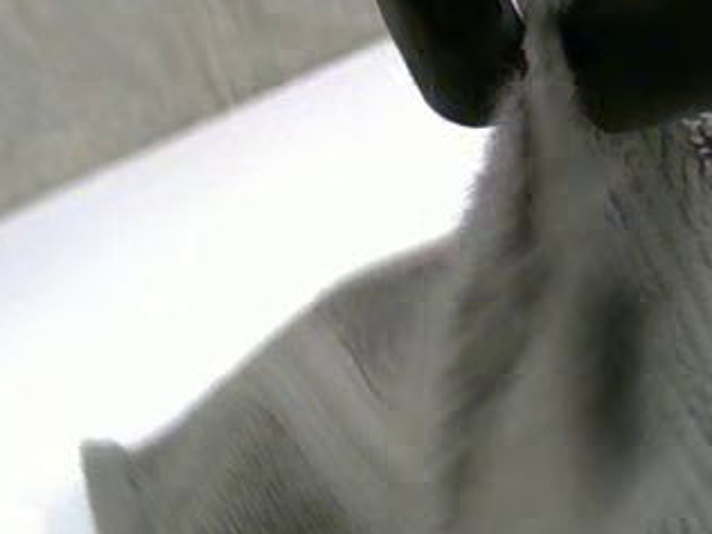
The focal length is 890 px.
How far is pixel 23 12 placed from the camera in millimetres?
627

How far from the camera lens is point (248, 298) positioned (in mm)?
432

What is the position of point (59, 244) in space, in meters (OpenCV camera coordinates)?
(-0.179, -0.015, 0.576)

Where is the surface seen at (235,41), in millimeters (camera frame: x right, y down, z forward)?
(-93, -177, 704)

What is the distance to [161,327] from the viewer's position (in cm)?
43.3

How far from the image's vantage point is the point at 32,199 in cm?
66.6

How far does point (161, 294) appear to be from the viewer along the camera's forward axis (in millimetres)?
466

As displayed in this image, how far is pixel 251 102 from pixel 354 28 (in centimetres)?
11.2

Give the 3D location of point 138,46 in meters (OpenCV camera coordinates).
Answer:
(-0.157, -0.163, 0.670)

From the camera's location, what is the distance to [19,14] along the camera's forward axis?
2.054 feet

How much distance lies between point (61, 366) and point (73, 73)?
11.63 inches

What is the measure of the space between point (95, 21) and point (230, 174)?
16.6 cm

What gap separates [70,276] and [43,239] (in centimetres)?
8.1

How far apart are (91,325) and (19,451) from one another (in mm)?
92

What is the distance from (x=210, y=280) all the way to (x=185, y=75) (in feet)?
0.928

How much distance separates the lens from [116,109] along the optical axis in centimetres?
67.6

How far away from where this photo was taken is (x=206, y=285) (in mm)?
458

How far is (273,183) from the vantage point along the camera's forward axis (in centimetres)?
55.1
